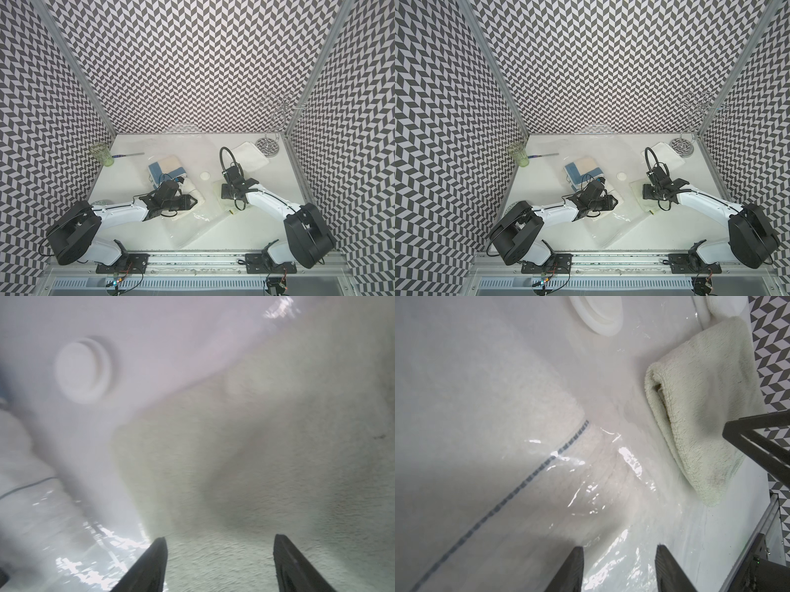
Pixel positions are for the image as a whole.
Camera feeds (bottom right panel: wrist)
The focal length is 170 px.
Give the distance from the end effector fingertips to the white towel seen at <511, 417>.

78 mm.

